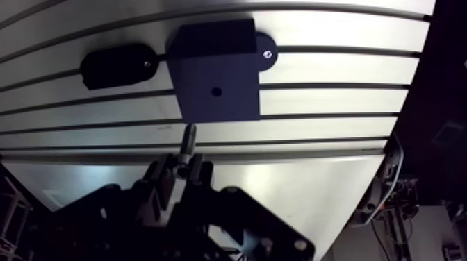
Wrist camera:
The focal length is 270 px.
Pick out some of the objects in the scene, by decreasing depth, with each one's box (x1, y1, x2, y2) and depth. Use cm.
1. black plastic bracket: [80, 44, 159, 90], 27.3 cm
2. dark blue block: [167, 19, 260, 123], 21.1 cm

